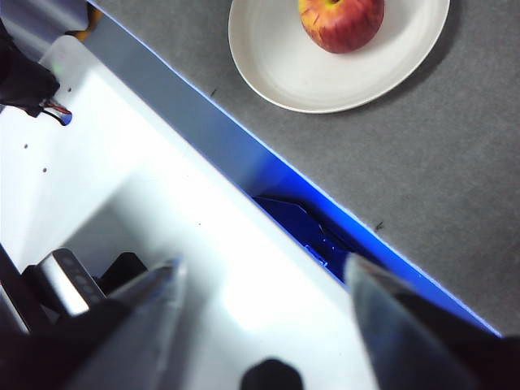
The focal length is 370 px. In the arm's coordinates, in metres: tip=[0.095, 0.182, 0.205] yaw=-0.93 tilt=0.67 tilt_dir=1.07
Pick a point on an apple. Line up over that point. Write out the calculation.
Apple: at (342, 26)
Where the gripper would land: (335, 273)
Gap right in the image ≈ 0.019 m
Gap up in the image ≈ 0.201 m
Image right, in the arm's axes = (cos(yaw), sin(yaw)) = (cos(-0.93), sin(-0.93)) = (0.598, -0.802)
Image up, in the arm's axes = (-sin(yaw), cos(yaw)) = (0.802, 0.598)
Move = gap right · image right + gap up · image up = 0.019 · (0.598, -0.802) + 0.201 · (0.802, 0.598) = (0.173, 0.105) m
Goal = tip + move = (0.095, 0.182) + (0.173, 0.105) = (0.268, 0.287) m
Length of the move = √(0.173² + 0.105²) = 0.202 m
Lined up before the move (within 0.02 m)? 0.202 ≥ 0.02, so no
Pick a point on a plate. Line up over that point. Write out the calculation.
Plate: at (288, 69)
Where the gripper would land: (335, 273)
Gap right in the image ≈ -0.039 m
Gap up in the image ≈ 0.197 m
Image right, in the arm's axes = (cos(yaw), sin(yaw)) = (cos(-0.93), sin(-0.93)) = (0.598, -0.802)
Image up, in the arm's axes = (-sin(yaw), cos(yaw)) = (0.802, 0.598)
Move = gap right · image right + gap up · image up = -0.039 · (0.598, -0.802) + 0.197 · (0.802, 0.598) = (0.135, 0.149) m
Goal = tip + move = (0.095, 0.182) + (0.135, 0.149) = (0.230, 0.331) m
Length of the move = √(0.135² + 0.149²) = 0.201 m
Lined up before the move (within 0.02 m)? 0.201 ≥ 0.02, so no
